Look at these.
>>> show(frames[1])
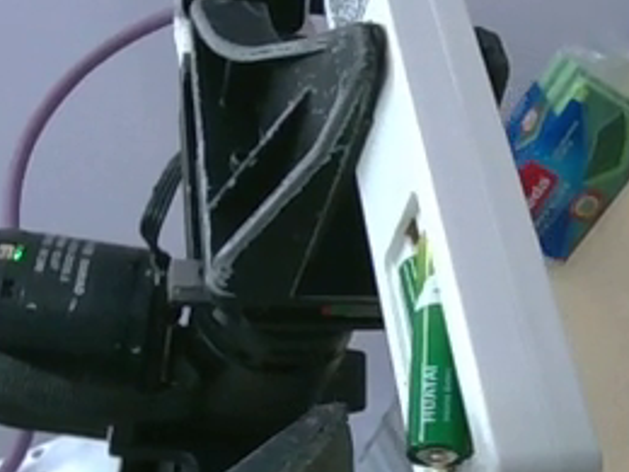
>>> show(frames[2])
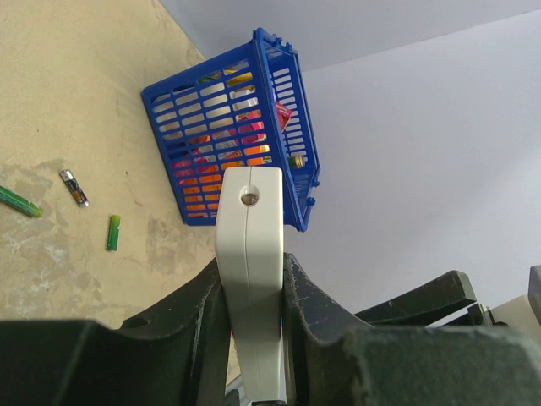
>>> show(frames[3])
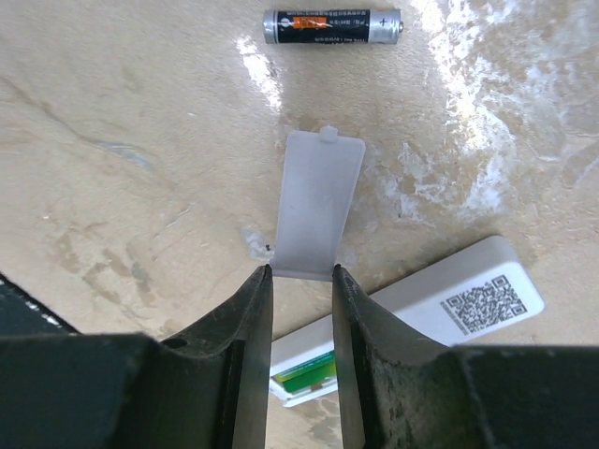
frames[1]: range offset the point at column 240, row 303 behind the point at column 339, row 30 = 4.6 cm
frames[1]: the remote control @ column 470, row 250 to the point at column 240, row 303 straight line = 10.1 cm
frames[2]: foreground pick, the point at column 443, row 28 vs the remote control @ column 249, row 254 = the remote control @ column 249, row 254
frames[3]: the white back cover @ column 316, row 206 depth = 12.3 cm
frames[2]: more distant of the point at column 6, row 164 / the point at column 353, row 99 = the point at column 353, row 99
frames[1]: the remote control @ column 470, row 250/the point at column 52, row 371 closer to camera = the remote control @ column 470, row 250
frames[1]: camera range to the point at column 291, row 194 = 21.6 cm
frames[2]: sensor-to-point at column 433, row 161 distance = 78.7 cm
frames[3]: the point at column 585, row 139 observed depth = 13.3 cm
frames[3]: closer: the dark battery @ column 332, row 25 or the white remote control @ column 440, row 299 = the dark battery
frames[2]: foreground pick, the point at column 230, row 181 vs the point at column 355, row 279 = the point at column 230, row 181
